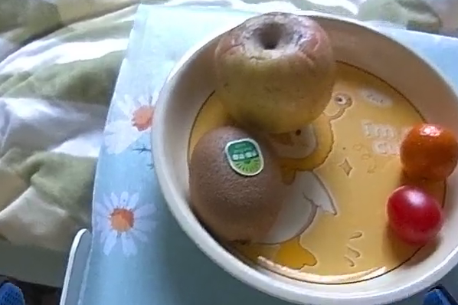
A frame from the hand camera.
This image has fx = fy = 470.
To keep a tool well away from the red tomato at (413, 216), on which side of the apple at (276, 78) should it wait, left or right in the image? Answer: left
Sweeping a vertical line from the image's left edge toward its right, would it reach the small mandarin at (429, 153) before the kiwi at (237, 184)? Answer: no
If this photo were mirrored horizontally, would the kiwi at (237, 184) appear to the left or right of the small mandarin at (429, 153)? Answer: right
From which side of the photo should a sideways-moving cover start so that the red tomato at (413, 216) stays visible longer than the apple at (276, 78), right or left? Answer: left
